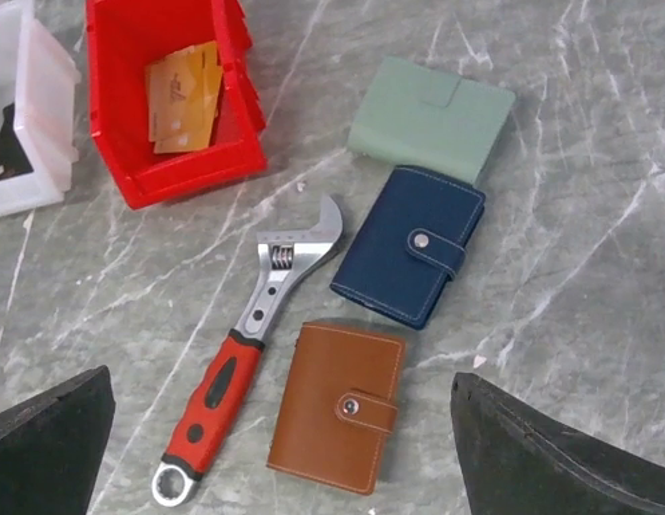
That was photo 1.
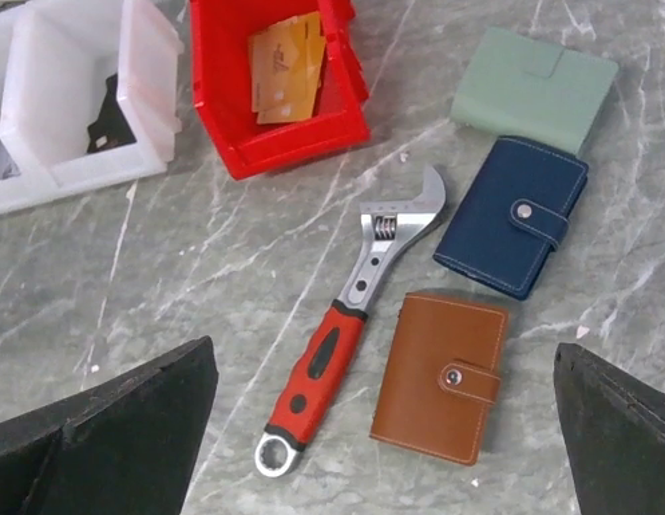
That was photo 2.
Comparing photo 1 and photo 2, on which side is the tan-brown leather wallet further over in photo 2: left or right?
right
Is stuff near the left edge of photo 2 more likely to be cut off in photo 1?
yes
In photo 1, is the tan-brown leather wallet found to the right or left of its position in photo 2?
left
